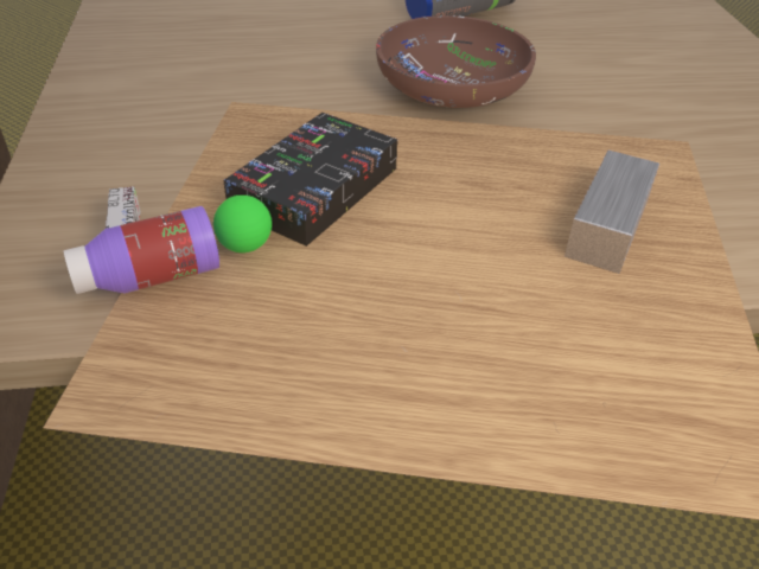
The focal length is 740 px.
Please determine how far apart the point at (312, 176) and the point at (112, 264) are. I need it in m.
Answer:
0.165 m.
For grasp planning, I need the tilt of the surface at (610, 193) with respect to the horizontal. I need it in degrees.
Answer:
0 degrees.
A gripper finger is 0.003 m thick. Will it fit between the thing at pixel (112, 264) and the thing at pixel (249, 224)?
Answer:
Yes.
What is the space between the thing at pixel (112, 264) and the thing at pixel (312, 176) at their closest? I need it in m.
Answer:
0.039 m.
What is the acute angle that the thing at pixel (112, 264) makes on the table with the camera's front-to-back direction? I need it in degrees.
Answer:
64 degrees.
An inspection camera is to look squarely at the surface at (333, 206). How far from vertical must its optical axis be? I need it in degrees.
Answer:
90 degrees.
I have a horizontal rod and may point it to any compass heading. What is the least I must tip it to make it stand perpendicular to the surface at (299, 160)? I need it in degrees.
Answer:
90 degrees.
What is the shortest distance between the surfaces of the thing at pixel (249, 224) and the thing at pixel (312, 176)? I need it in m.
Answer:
0.004 m.
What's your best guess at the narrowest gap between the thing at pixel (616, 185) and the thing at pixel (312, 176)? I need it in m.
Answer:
0.160 m.
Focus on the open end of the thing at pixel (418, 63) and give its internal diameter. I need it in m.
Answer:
0.145 m.
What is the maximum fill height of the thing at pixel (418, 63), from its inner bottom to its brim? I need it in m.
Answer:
0.041 m.
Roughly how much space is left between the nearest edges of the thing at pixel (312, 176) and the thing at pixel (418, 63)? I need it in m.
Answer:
0.078 m.
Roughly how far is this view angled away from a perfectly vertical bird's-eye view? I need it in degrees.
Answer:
48 degrees.
